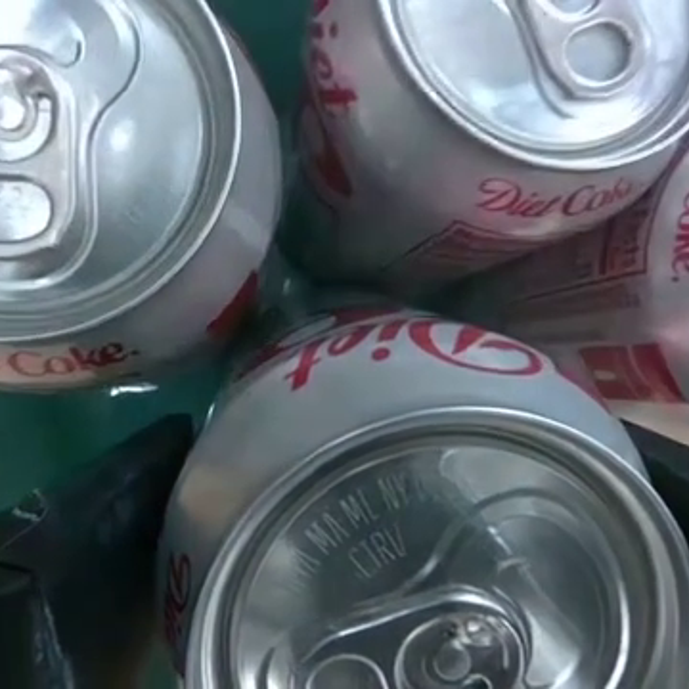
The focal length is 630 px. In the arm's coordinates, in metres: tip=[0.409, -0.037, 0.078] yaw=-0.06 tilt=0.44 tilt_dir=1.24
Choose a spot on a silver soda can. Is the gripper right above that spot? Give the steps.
Silver soda can: pixel (423, 538)
Going straight down, the gripper lands at: (403, 449)
Offset right in the picture ≈ -0.007 m, ignoring height (the point only appears right of the landing spot because of the viewpoint)
Offset up in the picture ≈ -0.005 m
Picture right, in the arm's axes = (cos(yaw), sin(yaw)) = (cos(-0.06), sin(-0.06)) = (0.998, -0.060)
Picture up, in the arm's axes = (-sin(yaw), cos(yaw)) = (0.060, 0.998)
Move = offset right · picture right + offset up · picture up = -0.007 · (0.998, -0.060) + (-0.005) · (0.060, 0.998) = (-0.007, -0.005) m
New position = tip + move = (0.409, -0.037) + (-0.007, -0.005) = (0.402, -0.042) m
Distance to move = √((-0.007)² + (-0.005)²) = 0.009 m
Lined up (within 0.02 m)? 0.009 < 0.02, so yes
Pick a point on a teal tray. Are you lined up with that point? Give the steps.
Teal tray: pixel (41, 431)
Going straight down, the gripper lands at: (403, 449)
Offset right in the picture ≈ -0.088 m
Offset up in the picture ≈ -0.002 m
Picture right, in the arm's axes = (cos(yaw), sin(yaw)) = (cos(-0.06), sin(-0.06)) = (0.998, -0.060)
Picture up, in the arm's axes = (-sin(yaw), cos(yaw)) = (0.060, 0.998)
Move = offset right · picture right + offset up · picture up = -0.088 · (0.998, -0.060) + (-0.002) · (0.060, 0.998) = (-0.088, 0.003) m
New position = tip + move = (0.409, -0.037) + (-0.088, 0.003) = (0.321, -0.034) m
Distance to move = √((-0.088)² + 0.003²) = 0.088 m
Lined up (within 0.02 m)? 0.088 ≥ 0.02, so no
